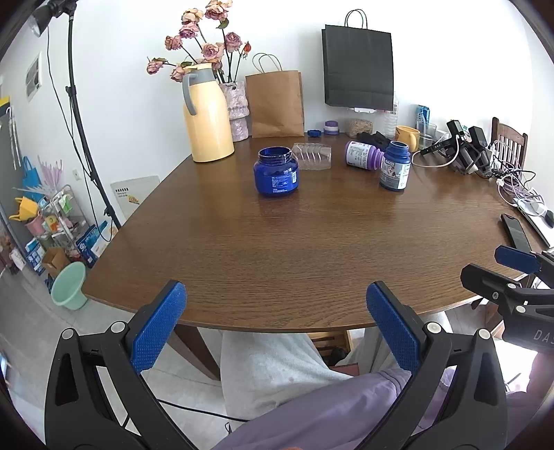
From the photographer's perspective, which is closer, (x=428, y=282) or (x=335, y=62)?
(x=428, y=282)

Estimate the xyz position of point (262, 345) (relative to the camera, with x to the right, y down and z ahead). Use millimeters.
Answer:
(-21, 197, 296)

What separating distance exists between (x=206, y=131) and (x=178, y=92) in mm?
416

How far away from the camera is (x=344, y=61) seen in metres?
0.555

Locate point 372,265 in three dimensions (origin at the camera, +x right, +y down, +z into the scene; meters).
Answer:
(0.130, 0.059, 0.262)

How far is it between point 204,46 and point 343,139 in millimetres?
594

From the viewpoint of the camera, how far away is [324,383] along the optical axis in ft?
0.807

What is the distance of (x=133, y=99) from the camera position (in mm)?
745

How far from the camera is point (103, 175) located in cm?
100.6

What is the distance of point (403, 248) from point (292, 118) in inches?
25.45

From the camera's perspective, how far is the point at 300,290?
0.245 metres

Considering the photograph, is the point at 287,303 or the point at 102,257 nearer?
the point at 287,303

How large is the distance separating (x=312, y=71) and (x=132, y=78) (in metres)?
0.832

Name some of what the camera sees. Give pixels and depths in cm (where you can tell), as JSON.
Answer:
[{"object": "yellow jug", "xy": [207, 114], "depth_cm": 53.9}, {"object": "round wooden table", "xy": [312, 249], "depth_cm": 29.8}, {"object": "clear ribbed plastic cup", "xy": [312, 156]}, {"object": "wide blue jar", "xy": [276, 171], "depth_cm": 38.2}]

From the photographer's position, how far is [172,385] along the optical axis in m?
0.673

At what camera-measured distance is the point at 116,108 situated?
76.0 cm

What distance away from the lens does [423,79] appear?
0.598 meters

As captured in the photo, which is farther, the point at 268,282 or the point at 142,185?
the point at 142,185
